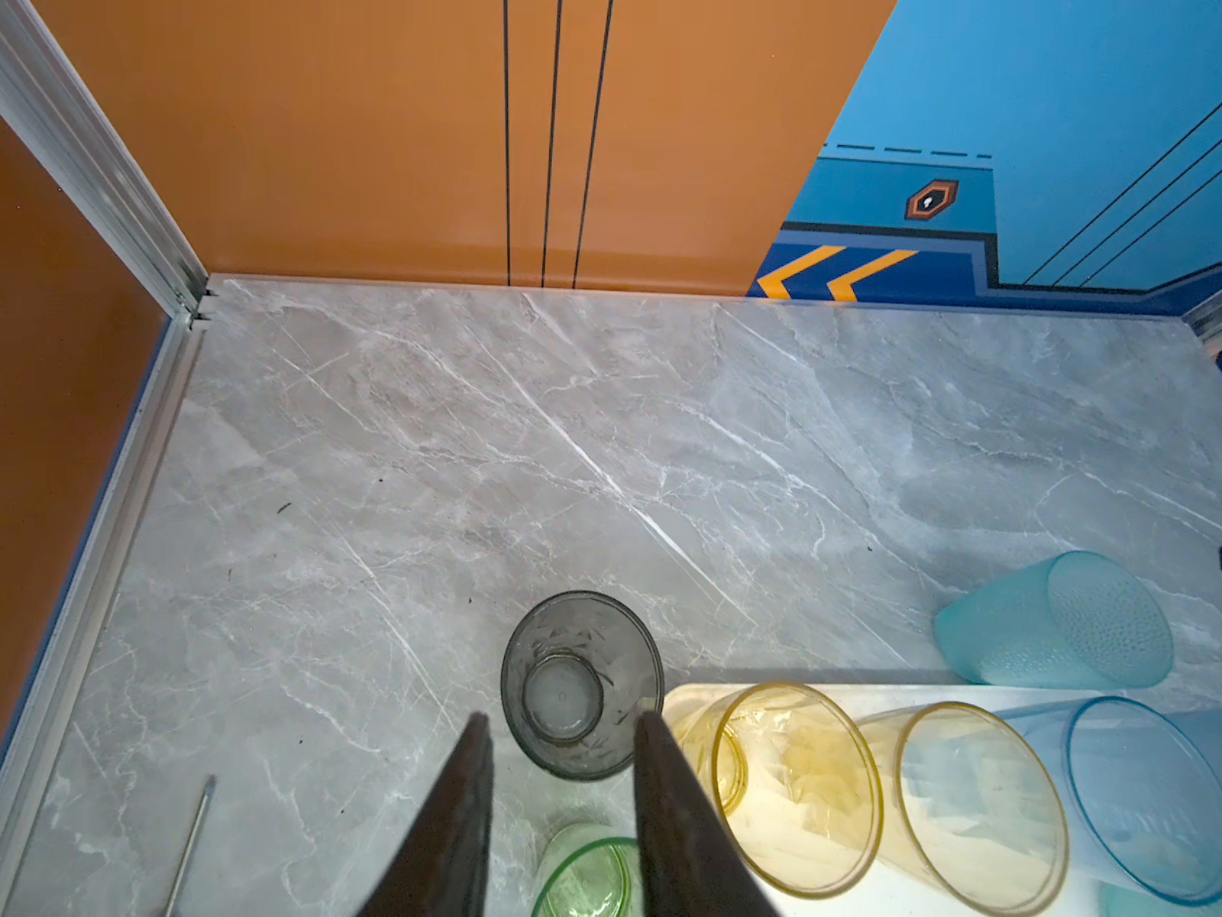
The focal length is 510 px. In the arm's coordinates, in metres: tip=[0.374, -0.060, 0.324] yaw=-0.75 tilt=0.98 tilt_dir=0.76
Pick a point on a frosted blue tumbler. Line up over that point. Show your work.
Frosted blue tumbler: pixel (1065, 625)
Going straight down, the gripper lands at: (527, 754)
Gap right in the image ~ 0.337 m
Gap up in the image ~ 0.064 m
Image right, in the arm's axes = (cos(yaw), sin(yaw)) = (cos(-0.75), sin(-0.75)) = (0.732, -0.682)
Image up, in the arm's axes = (-sin(yaw), cos(yaw)) = (0.682, 0.732)
Move = gap right * image right + gap up * image up = 0.337 * (0.732, -0.682) + 0.064 * (0.682, 0.732) = (0.290, -0.183) m
Target = tip + move = (0.374, -0.060) + (0.290, -0.183) = (0.664, -0.243) m
Length of the move = sqrt(0.290**2 + (-0.183)**2) = 0.343 m
Lined up before the move (within 0.02 m)? 0.343 >= 0.02, so no
